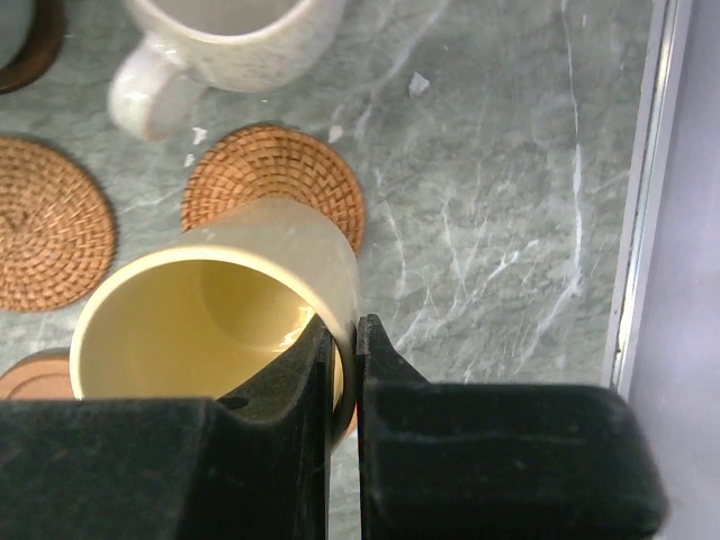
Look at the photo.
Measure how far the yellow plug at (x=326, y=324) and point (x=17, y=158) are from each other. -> I can't see the yellow plug here.
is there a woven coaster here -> Yes
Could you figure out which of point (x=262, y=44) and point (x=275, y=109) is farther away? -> Point (x=275, y=109)
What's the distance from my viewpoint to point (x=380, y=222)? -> Approximately 27.8 cm
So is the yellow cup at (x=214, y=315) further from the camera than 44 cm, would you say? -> No
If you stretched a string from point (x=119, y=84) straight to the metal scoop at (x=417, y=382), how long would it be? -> I can't answer that: there isn't a metal scoop in the photo.
